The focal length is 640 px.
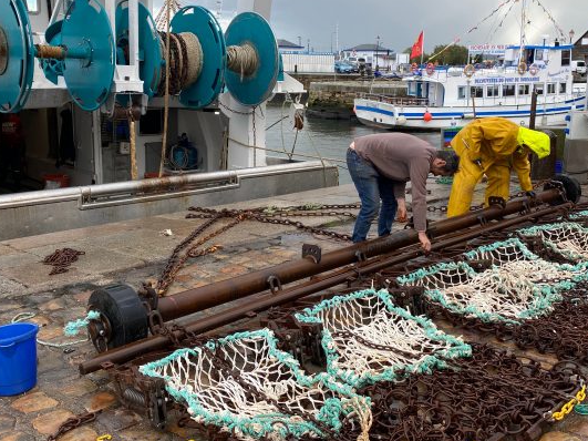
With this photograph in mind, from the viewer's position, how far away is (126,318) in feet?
12.8

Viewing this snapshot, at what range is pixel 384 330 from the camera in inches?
171

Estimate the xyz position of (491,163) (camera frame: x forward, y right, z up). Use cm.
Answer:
(769, 243, 70)

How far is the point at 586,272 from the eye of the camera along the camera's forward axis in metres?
5.56

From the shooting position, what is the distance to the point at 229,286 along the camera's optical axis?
14.7 ft

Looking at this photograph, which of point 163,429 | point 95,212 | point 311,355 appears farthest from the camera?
point 95,212

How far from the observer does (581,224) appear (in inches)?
271

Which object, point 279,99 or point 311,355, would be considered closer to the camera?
point 311,355

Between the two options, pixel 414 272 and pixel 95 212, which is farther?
pixel 95 212

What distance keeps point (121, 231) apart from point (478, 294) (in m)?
4.80

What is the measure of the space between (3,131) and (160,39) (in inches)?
206

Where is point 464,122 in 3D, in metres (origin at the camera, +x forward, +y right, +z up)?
(30.90, 8.43, 4.84)

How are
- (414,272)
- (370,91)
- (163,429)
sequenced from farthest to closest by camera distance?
(370,91), (414,272), (163,429)

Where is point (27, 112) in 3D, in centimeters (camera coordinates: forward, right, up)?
(1346, -546, 222)

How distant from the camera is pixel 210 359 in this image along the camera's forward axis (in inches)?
152

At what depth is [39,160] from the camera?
13184 millimetres

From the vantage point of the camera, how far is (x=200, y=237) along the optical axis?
303 inches

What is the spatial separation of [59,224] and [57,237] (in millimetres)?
562

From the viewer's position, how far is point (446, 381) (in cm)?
371

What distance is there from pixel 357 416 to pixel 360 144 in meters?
3.31

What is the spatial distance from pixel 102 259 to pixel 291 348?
3375 mm

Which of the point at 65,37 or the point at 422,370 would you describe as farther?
the point at 65,37

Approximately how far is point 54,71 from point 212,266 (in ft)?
16.1
